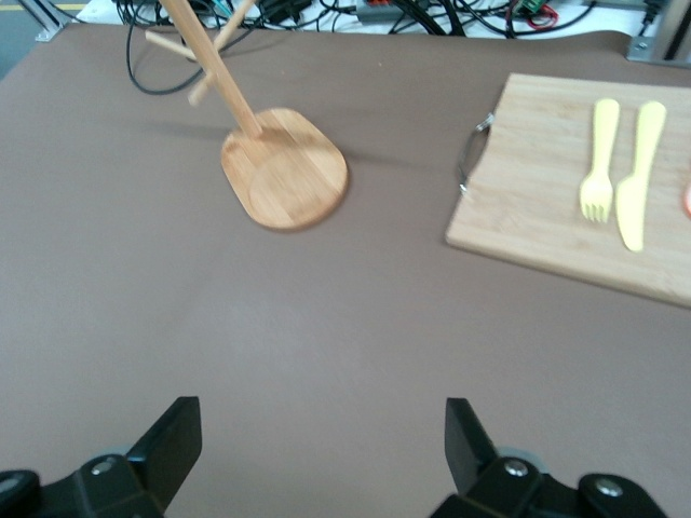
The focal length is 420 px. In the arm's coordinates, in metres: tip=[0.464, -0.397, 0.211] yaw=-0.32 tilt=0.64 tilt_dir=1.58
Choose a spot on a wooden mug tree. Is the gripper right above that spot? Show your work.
Wooden mug tree: at (286, 173)
Going straight down, the gripper lands at: (402, 462)
Offset right in the picture ~ -0.120 m
Offset up in the picture ~ 0.333 m
Picture right, in the arm's axes = (cos(yaw), sin(yaw)) = (cos(-0.32), sin(-0.32)) = (0.949, -0.315)
Picture up, in the arm's axes = (-sin(yaw), cos(yaw)) = (0.315, 0.949)
Move = offset right * picture right + offset up * picture up = -0.120 * (0.949, -0.315) + 0.333 * (0.315, 0.949) = (-0.009, 0.354) m
Goal = tip + move = (0.464, -0.397) + (-0.009, 0.354) = (0.455, -0.043) m
Length of the move = sqrt((-0.009)**2 + 0.354**2) = 0.354 m
Lined up (within 0.02 m)? 0.354 >= 0.02, so no
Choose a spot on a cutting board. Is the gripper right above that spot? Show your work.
Cutting board: at (516, 215)
Going straight down, the gripper lands at: (402, 462)
Offset right in the picture ~ 0.133 m
Offset up in the picture ~ 0.216 m
Picture right, in the arm's axes = (cos(yaw), sin(yaw)) = (cos(-0.32), sin(-0.32)) = (0.949, -0.315)
Picture up, in the arm's axes = (-sin(yaw), cos(yaw)) = (0.315, 0.949)
Move = offset right * picture right + offset up * picture up = 0.133 * (0.949, -0.315) + 0.216 * (0.315, 0.949) = (0.194, 0.163) m
Goal = tip + move = (0.464, -0.397) + (0.194, 0.163) = (0.658, -0.234) m
Length of the move = sqrt(0.194**2 + 0.163**2) = 0.253 m
Lined up (within 0.02 m)? 0.253 >= 0.02, so no
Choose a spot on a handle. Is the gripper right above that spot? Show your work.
Handle: at (606, 119)
Going straight down, the gripper lands at: (402, 462)
Offset right in the picture ~ 0.239 m
Offset up in the picture ~ 0.310 m
Picture right, in the arm's axes = (cos(yaw), sin(yaw)) = (cos(-0.32), sin(-0.32)) = (0.949, -0.315)
Picture up, in the arm's axes = (-sin(yaw), cos(yaw)) = (0.315, 0.949)
Move = offset right * picture right + offset up * picture up = 0.239 * (0.949, -0.315) + 0.310 * (0.315, 0.949) = (0.324, 0.219) m
Goal = tip + move = (0.464, -0.397) + (0.324, 0.219) = (0.788, -0.178) m
Length of the move = sqrt(0.324**2 + 0.219**2) = 0.391 m
Lined up (within 0.02 m)? 0.391 >= 0.02, so no
